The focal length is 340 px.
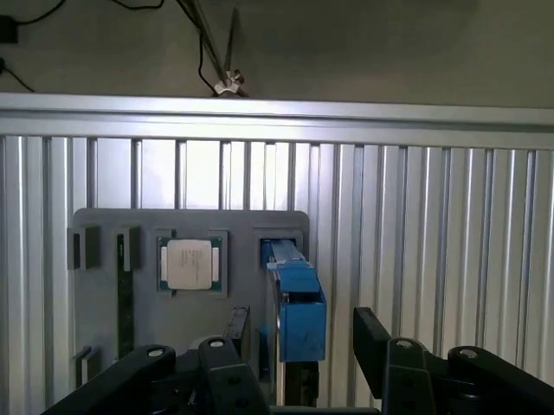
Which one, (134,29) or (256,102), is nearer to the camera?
(256,102)

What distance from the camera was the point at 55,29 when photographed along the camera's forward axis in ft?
3.585

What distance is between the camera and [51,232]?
0.989ft

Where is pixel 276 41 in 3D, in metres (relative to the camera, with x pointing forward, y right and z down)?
(1.110, 0.000, -0.559)

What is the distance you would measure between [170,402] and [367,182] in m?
0.254

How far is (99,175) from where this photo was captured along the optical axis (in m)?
0.300

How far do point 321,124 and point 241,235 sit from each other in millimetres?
122

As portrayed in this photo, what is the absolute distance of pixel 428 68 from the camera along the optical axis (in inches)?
44.48

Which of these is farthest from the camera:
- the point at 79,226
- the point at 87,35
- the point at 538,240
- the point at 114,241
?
the point at 87,35

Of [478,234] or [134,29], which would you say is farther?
[134,29]

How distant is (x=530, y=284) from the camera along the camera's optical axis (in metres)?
0.315

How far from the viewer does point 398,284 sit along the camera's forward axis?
12.27 inches

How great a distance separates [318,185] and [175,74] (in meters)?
0.981

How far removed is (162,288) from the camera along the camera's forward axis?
0.288 meters

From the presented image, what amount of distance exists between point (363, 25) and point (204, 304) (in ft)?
3.719

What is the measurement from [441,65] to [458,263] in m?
1.055

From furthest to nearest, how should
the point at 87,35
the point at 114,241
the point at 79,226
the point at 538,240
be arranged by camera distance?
the point at 87,35, the point at 538,240, the point at 79,226, the point at 114,241

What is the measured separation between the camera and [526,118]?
0.307 meters

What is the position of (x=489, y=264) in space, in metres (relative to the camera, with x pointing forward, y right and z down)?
(0.313, 0.197, 0.049)

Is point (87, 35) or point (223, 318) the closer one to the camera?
point (223, 318)

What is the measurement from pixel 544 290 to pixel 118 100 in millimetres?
426

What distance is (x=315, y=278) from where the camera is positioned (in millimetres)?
145

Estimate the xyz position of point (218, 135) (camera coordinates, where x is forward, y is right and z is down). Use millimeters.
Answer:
(301, -51, -67)
